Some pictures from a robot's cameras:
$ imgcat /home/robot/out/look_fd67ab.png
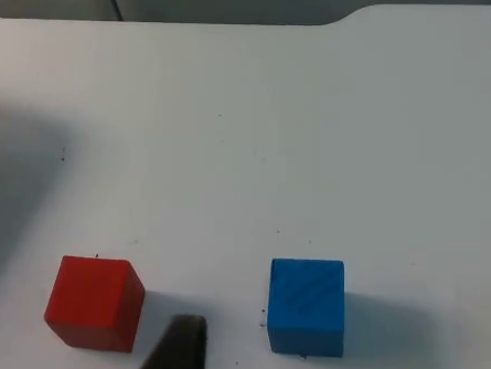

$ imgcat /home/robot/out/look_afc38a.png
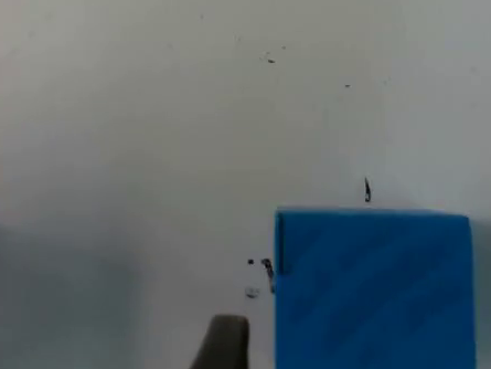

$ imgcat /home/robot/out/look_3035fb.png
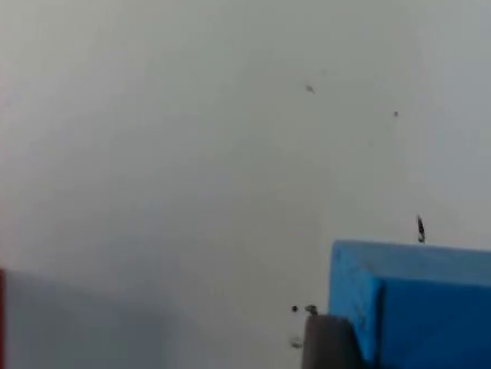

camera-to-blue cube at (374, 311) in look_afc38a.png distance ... 17 cm
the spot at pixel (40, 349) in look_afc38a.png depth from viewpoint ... 23 cm
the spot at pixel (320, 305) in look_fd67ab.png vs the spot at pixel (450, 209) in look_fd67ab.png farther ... the spot at pixel (450, 209) in look_fd67ab.png
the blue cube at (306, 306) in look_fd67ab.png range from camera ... 43 cm
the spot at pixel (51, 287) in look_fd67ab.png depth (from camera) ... 52 cm
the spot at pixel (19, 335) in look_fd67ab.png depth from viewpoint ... 50 cm
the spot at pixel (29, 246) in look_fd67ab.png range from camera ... 54 cm
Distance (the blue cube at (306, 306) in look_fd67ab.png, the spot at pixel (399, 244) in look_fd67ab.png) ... 11 cm
